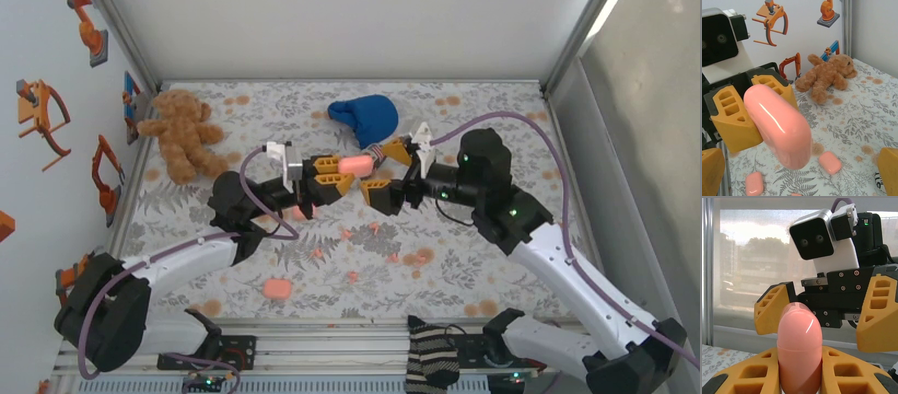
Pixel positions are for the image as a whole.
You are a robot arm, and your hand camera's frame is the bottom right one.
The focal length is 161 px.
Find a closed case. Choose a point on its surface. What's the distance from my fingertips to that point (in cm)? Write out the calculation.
Where the fingertips would meet: pixel (800, 355), depth ≈ 9.3 cm
Closed case: pixel (799, 347), depth ≈ 6.7 cm
Forward = object depth − fingertip depth = 6.7 − 9.3 = -2.6 cm
Right of the fingertips ≈ -0.1 cm
Down from the fingertips ≈ -1.4 cm
Distance = √(forward² + right² + down²) = √((-2.6)² + (-0.1)² + (-1.4)²) = 3.0 cm
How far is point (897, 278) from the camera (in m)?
0.120
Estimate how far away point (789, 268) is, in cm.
76.1
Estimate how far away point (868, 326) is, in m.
0.095
